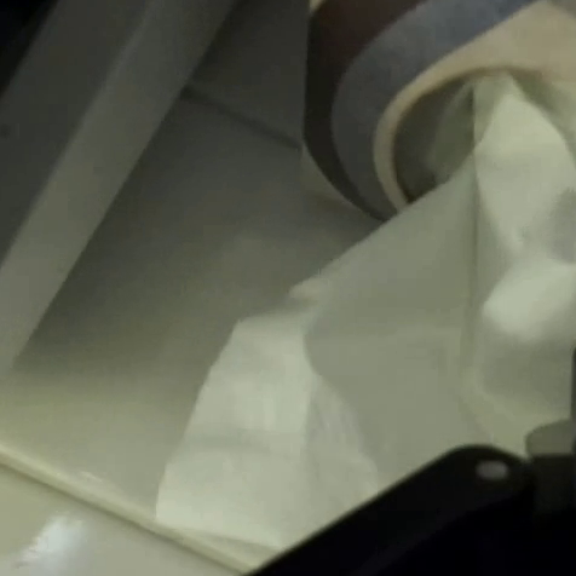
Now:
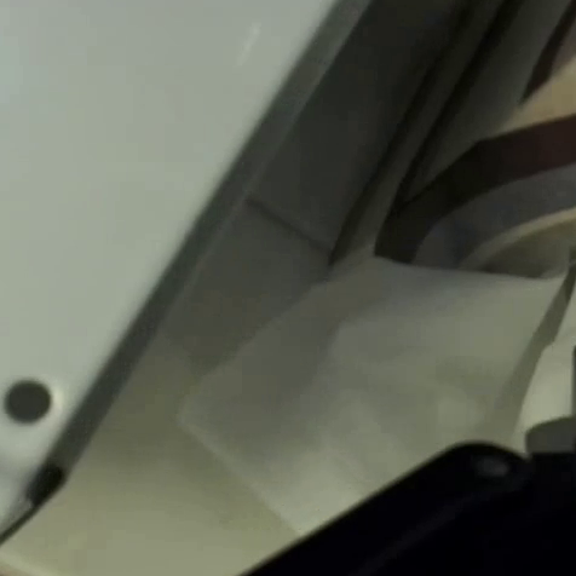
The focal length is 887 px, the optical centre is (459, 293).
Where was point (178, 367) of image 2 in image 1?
[169, 283]
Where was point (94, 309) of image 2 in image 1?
out of view
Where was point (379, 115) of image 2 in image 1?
hidden
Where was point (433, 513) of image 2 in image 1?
on the gripper
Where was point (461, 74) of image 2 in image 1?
out of view
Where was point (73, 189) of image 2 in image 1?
out of view
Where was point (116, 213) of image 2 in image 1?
out of view
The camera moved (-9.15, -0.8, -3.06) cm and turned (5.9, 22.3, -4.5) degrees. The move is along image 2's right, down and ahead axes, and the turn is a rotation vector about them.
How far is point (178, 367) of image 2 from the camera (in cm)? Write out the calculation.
Same point in image 1: (169, 283)
Lens distortion: small
Without the rotation = (169, 283) rotated by (-5.9, -22.3, 4.5) degrees = (-300, 340)
Parallax in x = -300 - 178 = -478 px
Pixels from centre = -300 - 459 = -759 px
Depth = (focal length * move right - pixels from centre * move ahead) / parallax = (887 * (-9.15) - (-759) * (-3.06)) / (-478) = (-8116.05 - 2322.54) / (-478) = -10438.59 / (-478) = 21.8 cm
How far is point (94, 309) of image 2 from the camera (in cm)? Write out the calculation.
Same point in image 1: out of view, so can't triangulate
Depth by eye: about 10.5 cm
